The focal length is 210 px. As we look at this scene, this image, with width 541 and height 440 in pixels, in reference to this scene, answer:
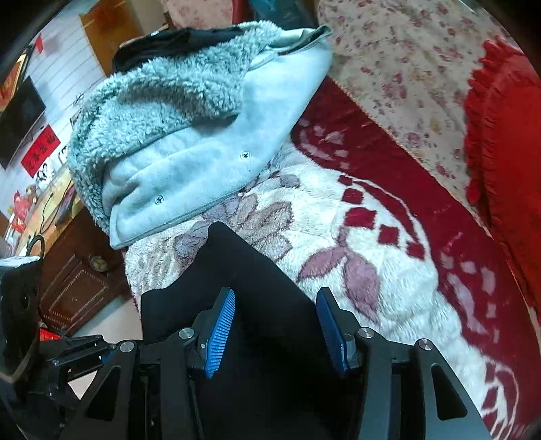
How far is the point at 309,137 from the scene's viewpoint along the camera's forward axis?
26.8cm

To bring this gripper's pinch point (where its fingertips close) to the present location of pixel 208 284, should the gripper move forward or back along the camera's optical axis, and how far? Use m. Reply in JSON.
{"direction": "forward", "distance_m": 0.020}

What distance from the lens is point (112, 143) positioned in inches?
6.86

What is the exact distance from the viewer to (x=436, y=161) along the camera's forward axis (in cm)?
26.1

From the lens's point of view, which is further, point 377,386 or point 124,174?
point 124,174

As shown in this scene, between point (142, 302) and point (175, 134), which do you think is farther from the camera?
point (175, 134)

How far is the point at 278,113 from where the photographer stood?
0.235m

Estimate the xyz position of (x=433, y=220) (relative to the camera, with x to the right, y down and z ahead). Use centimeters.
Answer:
(16.6, -2.0, 16.5)

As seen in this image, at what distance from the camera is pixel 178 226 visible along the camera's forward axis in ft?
0.752

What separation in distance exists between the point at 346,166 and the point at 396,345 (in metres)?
0.221

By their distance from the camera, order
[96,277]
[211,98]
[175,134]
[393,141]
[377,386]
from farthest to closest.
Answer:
[96,277], [393,141], [175,134], [211,98], [377,386]

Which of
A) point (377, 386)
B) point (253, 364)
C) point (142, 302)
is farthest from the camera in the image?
point (142, 302)

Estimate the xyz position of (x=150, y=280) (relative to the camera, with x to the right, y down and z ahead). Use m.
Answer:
(-0.135, 0.045, 0.202)

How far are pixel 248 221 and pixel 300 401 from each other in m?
0.167

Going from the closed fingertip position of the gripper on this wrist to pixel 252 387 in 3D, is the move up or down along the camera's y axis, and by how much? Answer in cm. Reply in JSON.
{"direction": "down", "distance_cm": 5.3}

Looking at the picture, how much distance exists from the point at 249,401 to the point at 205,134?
0.276 m

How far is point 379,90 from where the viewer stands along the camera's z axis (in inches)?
11.85

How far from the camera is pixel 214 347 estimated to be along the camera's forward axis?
3.05 inches

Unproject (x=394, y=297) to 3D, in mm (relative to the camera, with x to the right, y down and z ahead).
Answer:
(94, 44, 136)

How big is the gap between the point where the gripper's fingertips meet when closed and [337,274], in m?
0.059

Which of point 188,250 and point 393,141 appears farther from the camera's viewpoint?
point 393,141

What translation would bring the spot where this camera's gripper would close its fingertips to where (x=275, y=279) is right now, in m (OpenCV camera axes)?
(0.001, -0.011, 0.005)

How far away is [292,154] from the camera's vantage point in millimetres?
259

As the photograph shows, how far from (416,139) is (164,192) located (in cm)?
41.9

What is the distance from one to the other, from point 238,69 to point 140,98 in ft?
0.444

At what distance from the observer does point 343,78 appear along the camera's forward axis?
0.953 ft

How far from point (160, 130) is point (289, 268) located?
0.215 meters
